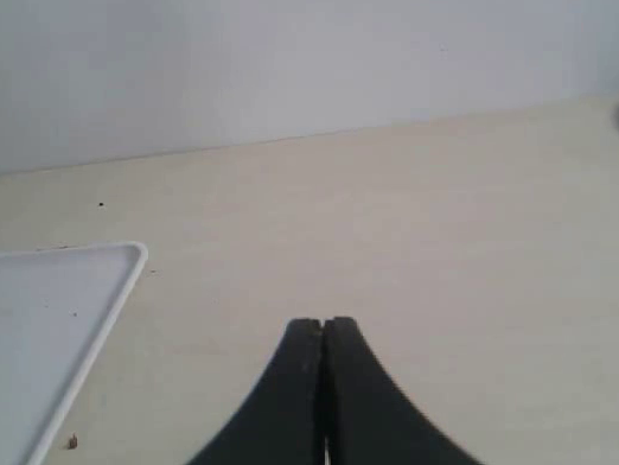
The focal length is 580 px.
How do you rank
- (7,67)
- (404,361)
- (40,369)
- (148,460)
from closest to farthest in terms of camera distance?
1. (148,460)
2. (404,361)
3. (40,369)
4. (7,67)

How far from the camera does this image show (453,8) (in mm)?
592

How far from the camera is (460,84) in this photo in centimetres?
64.2

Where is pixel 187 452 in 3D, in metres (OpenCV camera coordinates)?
(-0.069, 0.124, 0.340)

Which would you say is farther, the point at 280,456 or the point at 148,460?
the point at 148,460

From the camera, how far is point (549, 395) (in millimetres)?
334

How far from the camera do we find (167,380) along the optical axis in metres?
0.389

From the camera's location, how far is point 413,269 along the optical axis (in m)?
0.444

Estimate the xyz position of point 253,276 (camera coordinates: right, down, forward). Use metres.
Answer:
(-0.045, 0.035, 0.467)

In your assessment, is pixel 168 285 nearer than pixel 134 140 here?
Yes

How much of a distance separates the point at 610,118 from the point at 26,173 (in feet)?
2.169

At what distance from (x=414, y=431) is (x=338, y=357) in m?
0.023

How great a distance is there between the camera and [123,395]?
1.259 feet

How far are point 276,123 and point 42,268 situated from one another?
0.966ft

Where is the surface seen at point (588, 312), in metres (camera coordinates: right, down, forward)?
(0.180, 0.051, 0.382)

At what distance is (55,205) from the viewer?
62.4 centimetres

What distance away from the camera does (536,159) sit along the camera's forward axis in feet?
1.824

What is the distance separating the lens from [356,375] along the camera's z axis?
0.093 m

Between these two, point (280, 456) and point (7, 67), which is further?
point (7, 67)

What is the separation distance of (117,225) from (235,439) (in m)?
0.524

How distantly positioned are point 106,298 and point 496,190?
1.127 feet

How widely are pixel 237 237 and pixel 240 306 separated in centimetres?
9.4

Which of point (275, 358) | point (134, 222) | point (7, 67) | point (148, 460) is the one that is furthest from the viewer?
point (7, 67)
